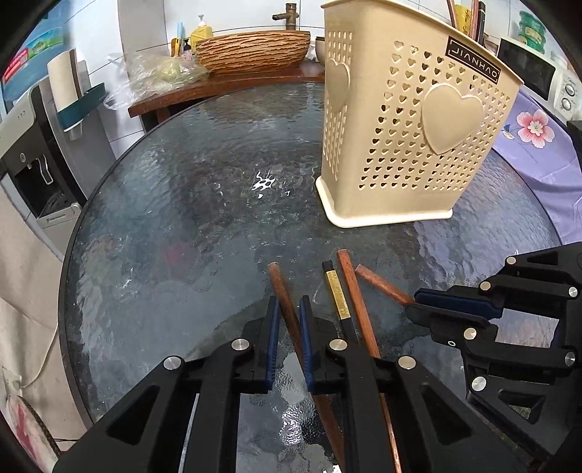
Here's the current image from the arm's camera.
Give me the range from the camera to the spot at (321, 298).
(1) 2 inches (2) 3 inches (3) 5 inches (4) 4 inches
3
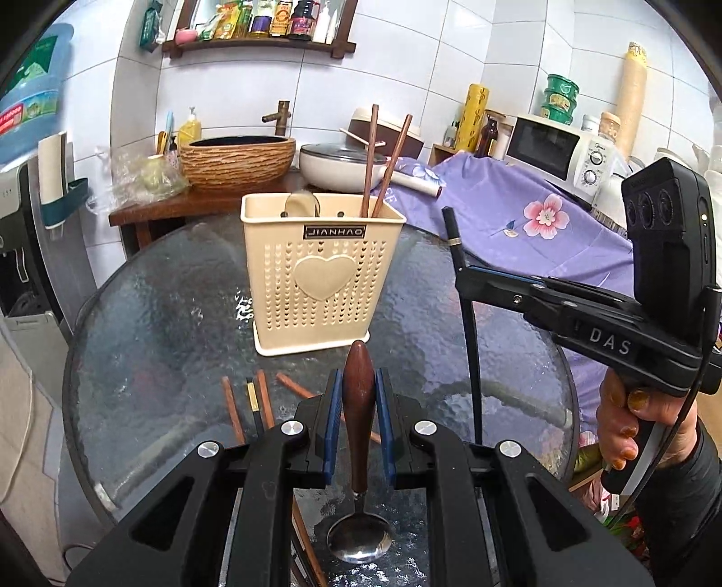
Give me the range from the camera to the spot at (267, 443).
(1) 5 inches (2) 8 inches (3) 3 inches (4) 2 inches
3
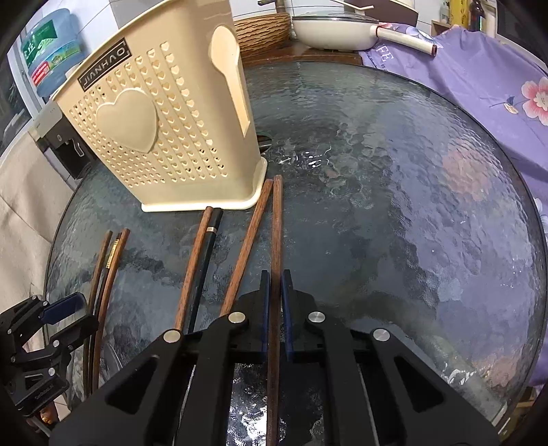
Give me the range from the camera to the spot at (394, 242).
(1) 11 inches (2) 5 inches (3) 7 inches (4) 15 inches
2
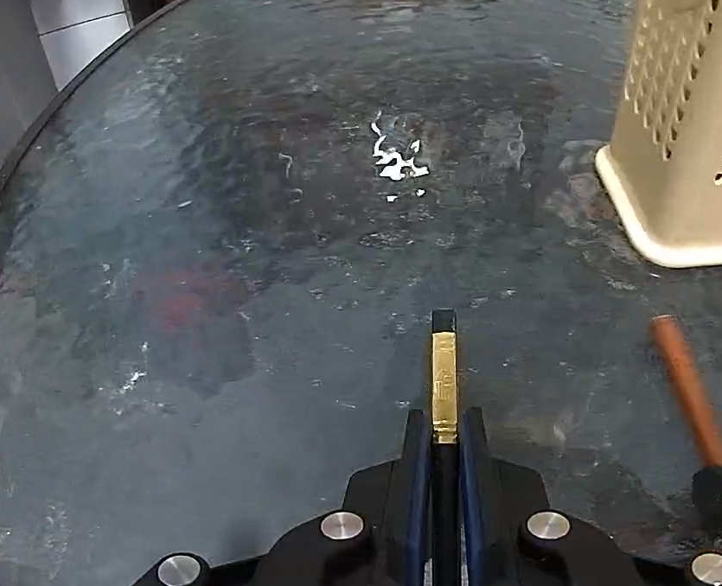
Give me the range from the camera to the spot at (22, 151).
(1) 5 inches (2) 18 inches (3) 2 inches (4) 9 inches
4
